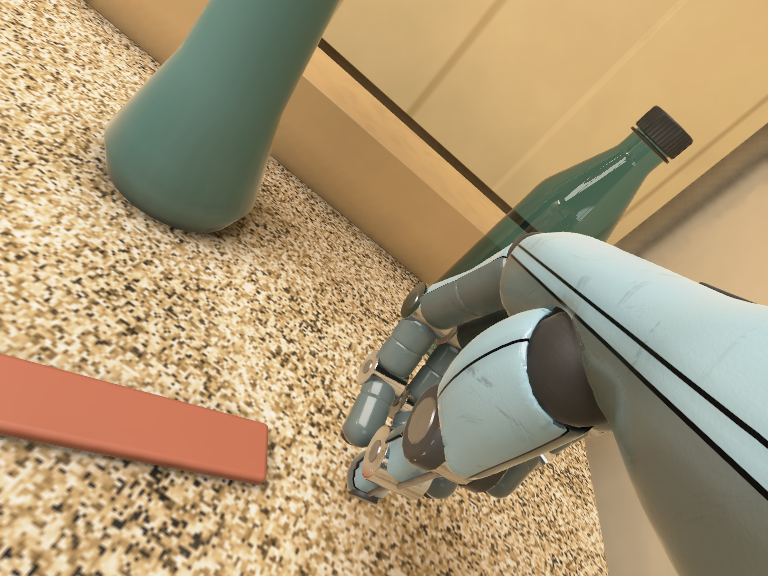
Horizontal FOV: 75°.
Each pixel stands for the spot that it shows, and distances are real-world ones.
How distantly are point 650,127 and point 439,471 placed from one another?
284 mm

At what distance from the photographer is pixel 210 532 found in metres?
0.219

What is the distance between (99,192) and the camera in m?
0.305

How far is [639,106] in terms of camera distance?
0.723m

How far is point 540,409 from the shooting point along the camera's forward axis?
0.105 metres

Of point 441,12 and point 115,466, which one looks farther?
point 441,12

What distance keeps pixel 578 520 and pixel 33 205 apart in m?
0.434

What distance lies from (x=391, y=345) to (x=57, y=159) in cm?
24.3

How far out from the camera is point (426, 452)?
0.130 metres

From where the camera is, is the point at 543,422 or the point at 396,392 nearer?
the point at 543,422

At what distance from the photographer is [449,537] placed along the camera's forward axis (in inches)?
11.99

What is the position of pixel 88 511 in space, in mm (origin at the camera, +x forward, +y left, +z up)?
(195, 114, -86)

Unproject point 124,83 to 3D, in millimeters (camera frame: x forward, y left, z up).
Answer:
(396, 204, 160)

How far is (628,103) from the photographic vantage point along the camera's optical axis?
72.5cm

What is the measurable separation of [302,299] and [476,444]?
0.258 metres

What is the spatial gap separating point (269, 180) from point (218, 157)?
14.0cm

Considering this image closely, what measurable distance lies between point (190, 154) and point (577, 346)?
263 mm

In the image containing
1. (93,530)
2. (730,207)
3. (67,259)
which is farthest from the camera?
(730,207)

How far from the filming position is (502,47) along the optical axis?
72.3cm

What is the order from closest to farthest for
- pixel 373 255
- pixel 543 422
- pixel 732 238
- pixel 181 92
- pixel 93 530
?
1. pixel 543 422
2. pixel 93 530
3. pixel 181 92
4. pixel 373 255
5. pixel 732 238

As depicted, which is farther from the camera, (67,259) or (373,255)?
(373,255)

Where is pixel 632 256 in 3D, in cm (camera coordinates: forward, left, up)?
(11.4, -5.6, 0.7)

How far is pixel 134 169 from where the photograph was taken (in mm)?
298
